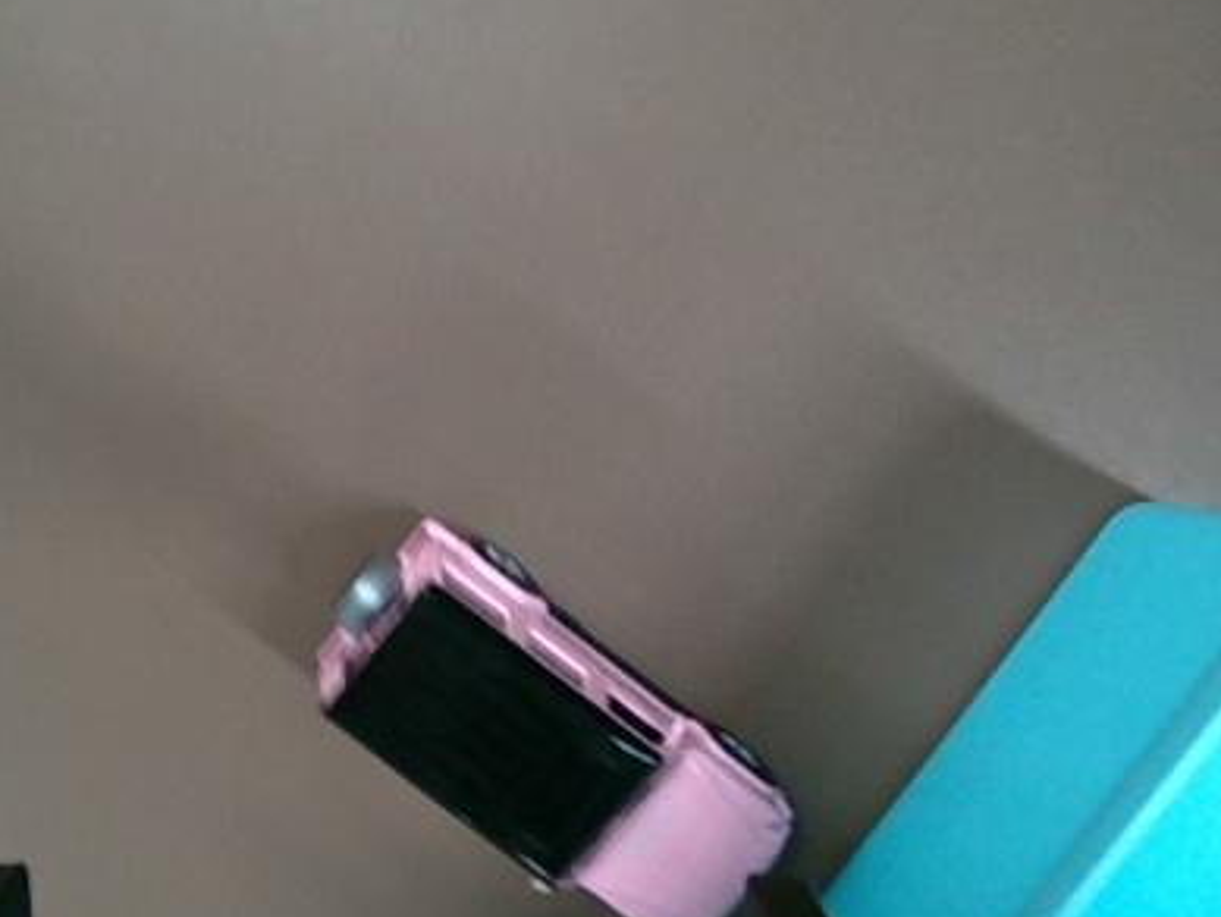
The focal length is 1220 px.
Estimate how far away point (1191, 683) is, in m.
0.228
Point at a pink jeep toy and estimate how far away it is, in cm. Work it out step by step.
Pixel: (629, 799)
Endpoints: (478, 829), (615, 657)
Apparent size = √((615 - 478)² + (829 - 657)²) = 220 px
True size ≈ 5.6 cm
Depth = focal length × true size / apparent size = 1220 × 5.6 / 220 = 31.1 cm
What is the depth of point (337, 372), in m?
0.324
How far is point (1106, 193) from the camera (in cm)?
31.0
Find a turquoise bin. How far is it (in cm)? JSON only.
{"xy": [1178, 858], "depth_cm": 32.9}
